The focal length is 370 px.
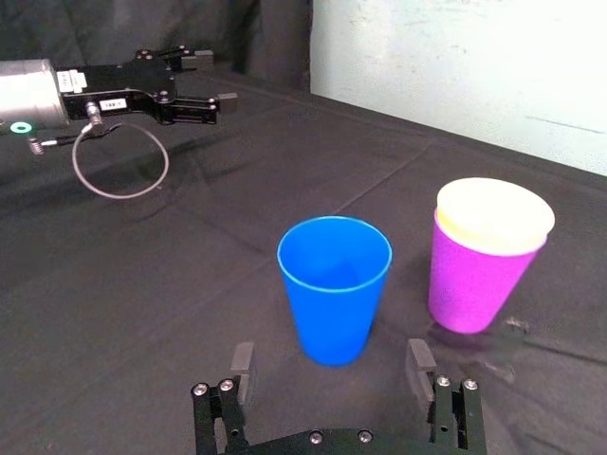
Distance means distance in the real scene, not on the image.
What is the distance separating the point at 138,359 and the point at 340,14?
876mm

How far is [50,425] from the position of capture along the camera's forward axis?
0.722ft

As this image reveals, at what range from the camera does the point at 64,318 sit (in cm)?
28.3

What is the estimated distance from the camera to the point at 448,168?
445 mm

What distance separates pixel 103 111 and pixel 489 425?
1.259 feet

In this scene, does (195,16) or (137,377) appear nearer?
(137,377)

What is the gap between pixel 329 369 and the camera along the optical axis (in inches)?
9.55

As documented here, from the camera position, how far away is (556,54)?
610 mm

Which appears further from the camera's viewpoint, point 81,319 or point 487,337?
point 81,319

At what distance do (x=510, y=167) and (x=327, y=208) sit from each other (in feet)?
0.763

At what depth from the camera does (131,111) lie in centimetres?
34.8

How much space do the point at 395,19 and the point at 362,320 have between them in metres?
0.767

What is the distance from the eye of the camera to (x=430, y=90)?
2.610 ft

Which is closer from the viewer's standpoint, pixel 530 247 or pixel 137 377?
pixel 530 247

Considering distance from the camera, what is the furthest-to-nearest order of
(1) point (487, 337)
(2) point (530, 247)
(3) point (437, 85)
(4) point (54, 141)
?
(3) point (437, 85)
(4) point (54, 141)
(1) point (487, 337)
(2) point (530, 247)

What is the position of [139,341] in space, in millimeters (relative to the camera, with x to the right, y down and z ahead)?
(-119, 77, 265)

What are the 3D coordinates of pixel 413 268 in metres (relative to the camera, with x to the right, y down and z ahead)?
(0.089, 0.030, 0.314)

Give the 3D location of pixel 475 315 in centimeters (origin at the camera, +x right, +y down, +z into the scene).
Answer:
(11.0, 5.3, 24.3)

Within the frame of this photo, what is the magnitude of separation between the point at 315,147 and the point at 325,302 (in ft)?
1.129

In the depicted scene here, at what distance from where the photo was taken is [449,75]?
2.463 feet

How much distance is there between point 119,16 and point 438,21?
0.604 metres

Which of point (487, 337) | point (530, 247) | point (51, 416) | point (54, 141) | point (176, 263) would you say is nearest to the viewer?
point (530, 247)

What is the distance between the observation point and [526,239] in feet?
0.651
